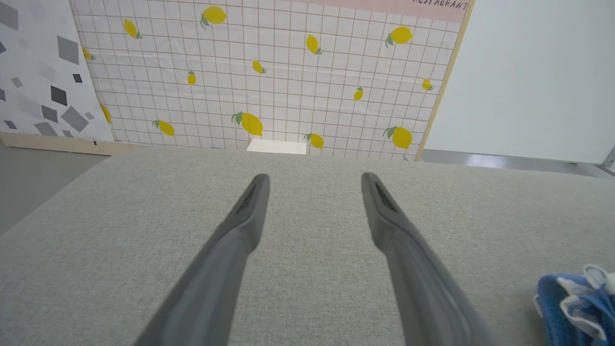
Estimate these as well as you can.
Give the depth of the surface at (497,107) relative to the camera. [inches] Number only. 39.7
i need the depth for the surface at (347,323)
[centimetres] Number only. 17.8
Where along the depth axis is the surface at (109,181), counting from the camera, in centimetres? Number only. 31.8
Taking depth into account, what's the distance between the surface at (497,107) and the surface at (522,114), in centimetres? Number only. 14.0
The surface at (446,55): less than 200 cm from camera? yes
